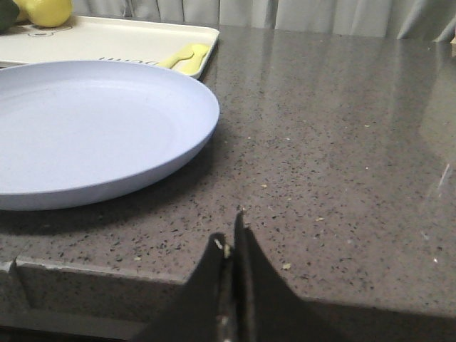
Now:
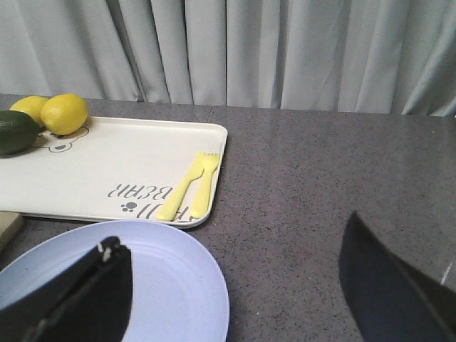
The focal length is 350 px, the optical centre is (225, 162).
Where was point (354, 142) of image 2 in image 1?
[349, 51]
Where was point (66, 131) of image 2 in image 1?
[48, 22]
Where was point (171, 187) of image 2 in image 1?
[157, 62]
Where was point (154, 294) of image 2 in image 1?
[136, 120]
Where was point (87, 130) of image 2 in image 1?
[70, 27]
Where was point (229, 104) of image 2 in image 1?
[221, 22]
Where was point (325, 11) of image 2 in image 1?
out of view
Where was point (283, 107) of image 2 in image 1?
[277, 28]
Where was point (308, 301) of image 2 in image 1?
[302, 133]
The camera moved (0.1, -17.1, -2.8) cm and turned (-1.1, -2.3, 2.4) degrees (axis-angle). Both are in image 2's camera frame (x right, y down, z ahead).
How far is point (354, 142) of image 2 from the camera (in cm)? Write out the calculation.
In image 1: (349, 51)
Lens distortion: small
With the camera's turn undone = (349, 51) rotated by (1.1, 2.3, -2.4) degrees = (361, 36)
Disparity in y = 36 − 142 = -106 px
Pixels from centre = 36 − 162 = -126 px
Depth = (focal length × move down − pixels from centre × move ahead) / disparity = (350 × (-17.1) − (-126) × (-2.8)) / (-106) = (-5985 − 352.8) / (-106) = -6337.8 / (-106) = 59.8 cm
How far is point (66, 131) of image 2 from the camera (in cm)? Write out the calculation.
In image 1: (48, 22)
Lens distortion: small
With the camera's turn undone = (48, 22) rotated by (1.1, 2.3, -2.4) degrees = (58, 24)
Disparity in y = 24 − 131 = -107 px
Pixels from centre = 24 − 162 = -138 px
Depth = (focal length × move down − pixels from centre × move ahead) / disparity = (350 × (-17.1) − (-138) × (-2.8)) / (-107) = (-5985 − 386.4) / (-107) = -6371.4 / (-107) = 59.5 cm
